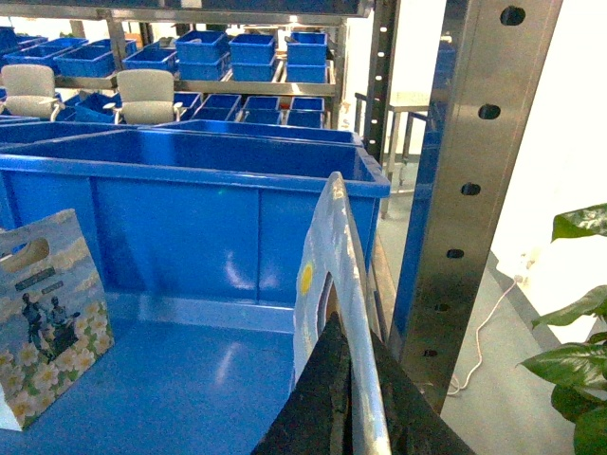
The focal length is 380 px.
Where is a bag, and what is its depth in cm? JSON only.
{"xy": [55, 332], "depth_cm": 33.4}
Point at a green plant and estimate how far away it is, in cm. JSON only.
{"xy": [574, 367], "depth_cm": 94.9}
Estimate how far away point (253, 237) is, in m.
0.42
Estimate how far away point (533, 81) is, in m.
0.22
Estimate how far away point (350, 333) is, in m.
0.09
